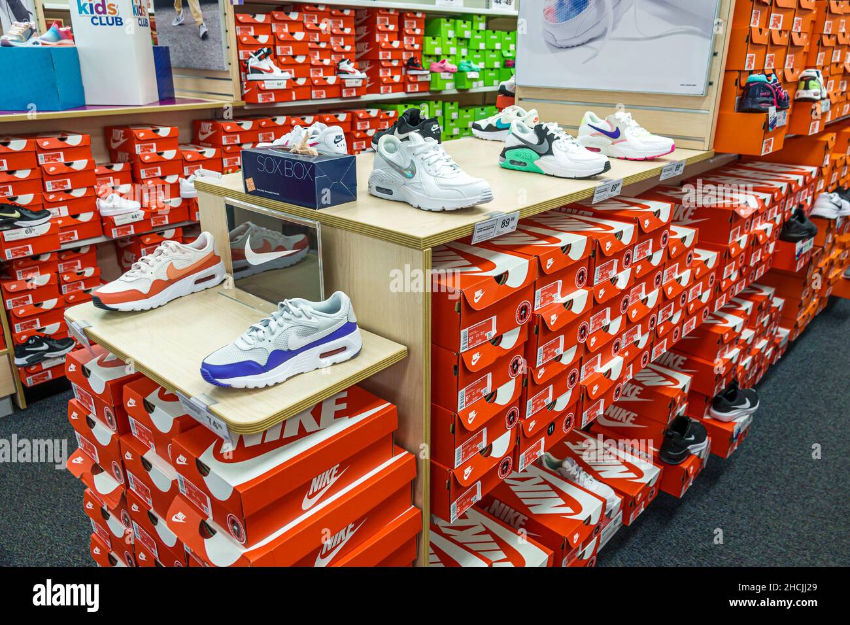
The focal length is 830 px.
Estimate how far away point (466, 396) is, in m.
1.42
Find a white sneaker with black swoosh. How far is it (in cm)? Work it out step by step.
Pixel: (288, 344)
Edge pixels: (203, 376), (356, 318)
Size in the image = √((356 - 203)² + (376 - 318)²) = 164 px
Physical size ≈ 25.5 cm
Depth = focal length × physical size / size in the image = 830 × 25.5 / 164 = 129.1 cm
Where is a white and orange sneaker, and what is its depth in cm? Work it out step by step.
Pixel: (163, 276)
Edge pixels: (93, 303), (218, 254)
Size in the image = √((218 - 93)² + (303 - 254)²) = 134 px
Physical size ≈ 24.6 cm
Depth = focal length × physical size / size in the image = 830 × 24.6 / 134 = 152.4 cm
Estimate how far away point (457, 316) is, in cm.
134.1
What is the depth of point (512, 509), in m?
1.88
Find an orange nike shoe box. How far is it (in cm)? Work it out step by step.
Pixel: (309, 525)
Edge pixels: (194, 553), (410, 497)
Size in the image = √((410 - 194)² + (553 - 497)²) = 223 px
Physical size ≈ 35.6 cm
Depth = focal length × physical size / size in the image = 830 × 35.6 / 223 = 132.5 cm
